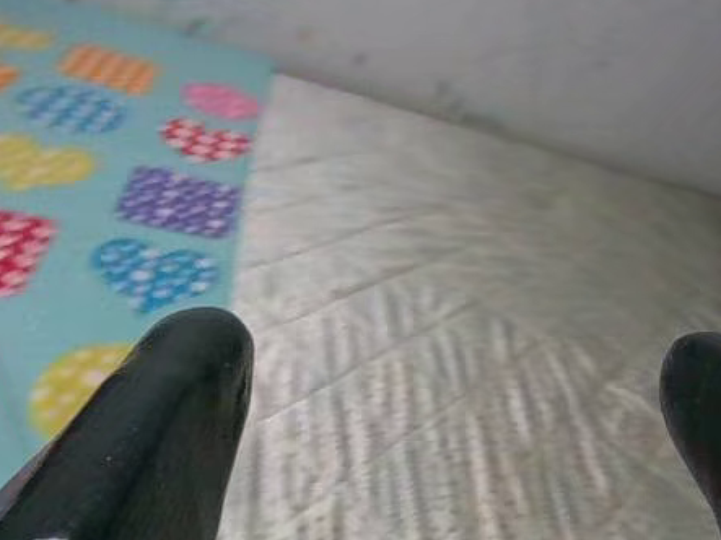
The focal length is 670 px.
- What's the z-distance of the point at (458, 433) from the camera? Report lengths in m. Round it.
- That's 0.65 meters.
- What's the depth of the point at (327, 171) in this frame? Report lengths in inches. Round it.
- 42 inches, roughly.
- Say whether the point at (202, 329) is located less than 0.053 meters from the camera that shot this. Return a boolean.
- false
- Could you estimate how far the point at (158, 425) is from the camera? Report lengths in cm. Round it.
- Close to 7 centimeters.
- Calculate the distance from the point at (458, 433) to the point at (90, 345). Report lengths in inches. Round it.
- About 14 inches, straight-line.
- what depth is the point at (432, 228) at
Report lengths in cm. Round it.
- Maybe 100 centimeters.
